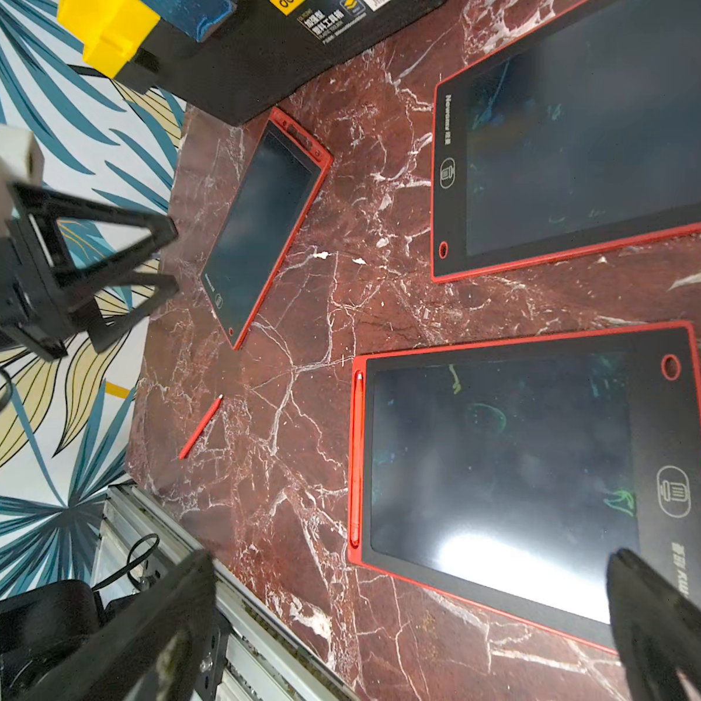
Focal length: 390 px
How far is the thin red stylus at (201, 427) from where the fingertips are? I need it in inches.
About 17.6 inches
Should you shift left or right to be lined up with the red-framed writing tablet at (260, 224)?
Left
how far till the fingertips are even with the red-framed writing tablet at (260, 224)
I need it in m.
About 0.383 metres
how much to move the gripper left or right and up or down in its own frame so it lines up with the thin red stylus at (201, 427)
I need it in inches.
9.7 inches to the left and 8.0 inches down
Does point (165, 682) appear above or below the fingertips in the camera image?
Below
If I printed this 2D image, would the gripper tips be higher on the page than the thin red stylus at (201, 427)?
No
